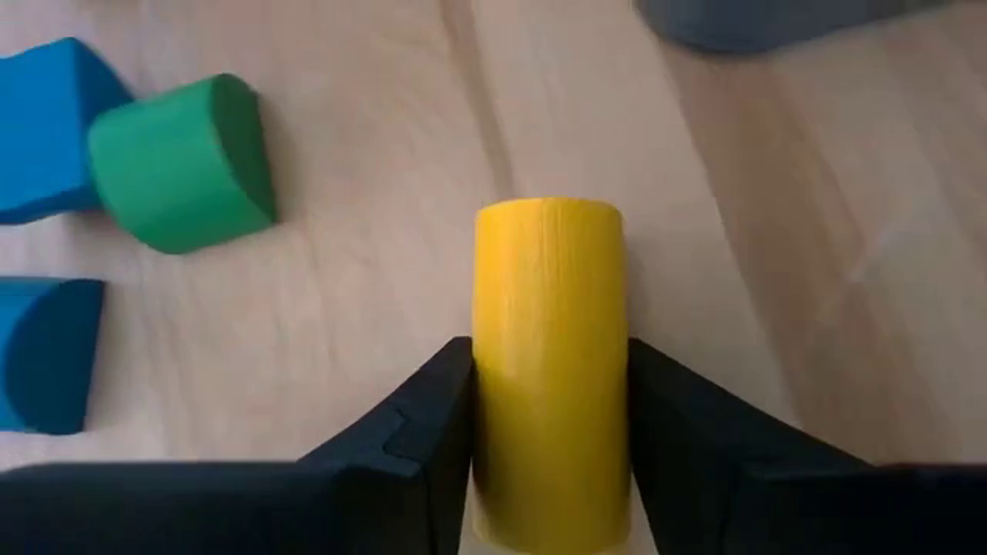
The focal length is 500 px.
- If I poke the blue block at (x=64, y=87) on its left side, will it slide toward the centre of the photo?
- yes
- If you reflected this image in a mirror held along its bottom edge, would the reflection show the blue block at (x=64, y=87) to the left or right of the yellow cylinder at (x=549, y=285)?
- left
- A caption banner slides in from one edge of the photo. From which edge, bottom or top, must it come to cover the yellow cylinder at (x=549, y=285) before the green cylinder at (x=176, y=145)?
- bottom
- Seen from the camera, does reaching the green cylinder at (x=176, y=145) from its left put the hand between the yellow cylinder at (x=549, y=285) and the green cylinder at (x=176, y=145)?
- no
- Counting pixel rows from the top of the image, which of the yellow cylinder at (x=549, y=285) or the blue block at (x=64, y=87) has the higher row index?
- the yellow cylinder
